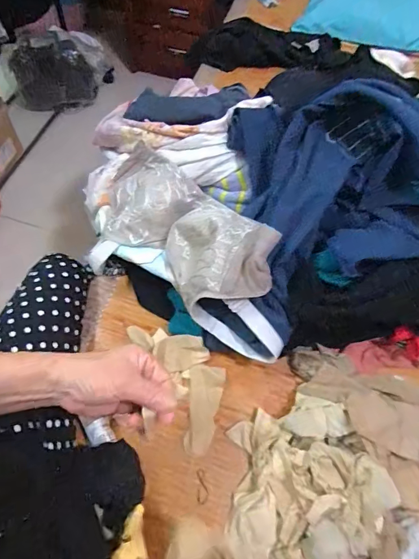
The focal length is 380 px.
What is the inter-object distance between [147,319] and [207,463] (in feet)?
0.772

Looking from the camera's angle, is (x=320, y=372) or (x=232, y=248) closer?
(x=232, y=248)

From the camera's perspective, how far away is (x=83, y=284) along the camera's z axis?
0.642m

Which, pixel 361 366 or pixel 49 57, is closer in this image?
pixel 361 366

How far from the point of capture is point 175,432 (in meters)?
0.592

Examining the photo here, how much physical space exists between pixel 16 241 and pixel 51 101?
24.55 inches

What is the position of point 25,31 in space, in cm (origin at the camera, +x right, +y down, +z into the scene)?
(-66.2, -89.6, 123.6)

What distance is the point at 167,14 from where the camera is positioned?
1420 millimetres

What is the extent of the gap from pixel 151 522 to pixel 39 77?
1498 mm

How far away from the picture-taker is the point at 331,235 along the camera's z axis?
0.557 metres

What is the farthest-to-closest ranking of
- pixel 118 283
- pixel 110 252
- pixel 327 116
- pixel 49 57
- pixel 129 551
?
pixel 49 57 > pixel 118 283 > pixel 110 252 > pixel 327 116 > pixel 129 551

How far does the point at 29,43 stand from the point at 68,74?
0.546ft

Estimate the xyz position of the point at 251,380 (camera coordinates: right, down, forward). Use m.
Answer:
(0.064, 0.152, 0.638)

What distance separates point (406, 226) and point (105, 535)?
0.558m

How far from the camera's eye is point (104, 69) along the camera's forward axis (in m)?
1.399

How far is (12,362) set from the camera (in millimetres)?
383

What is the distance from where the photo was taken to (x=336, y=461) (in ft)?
1.815

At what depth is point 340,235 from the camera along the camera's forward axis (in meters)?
0.556

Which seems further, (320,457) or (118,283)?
(118,283)

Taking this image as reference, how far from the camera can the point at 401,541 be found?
0.535 m

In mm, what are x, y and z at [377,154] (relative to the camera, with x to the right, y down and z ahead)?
(231, -177, 524)

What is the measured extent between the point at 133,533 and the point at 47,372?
0.237m

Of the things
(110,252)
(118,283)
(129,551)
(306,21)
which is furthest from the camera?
(306,21)
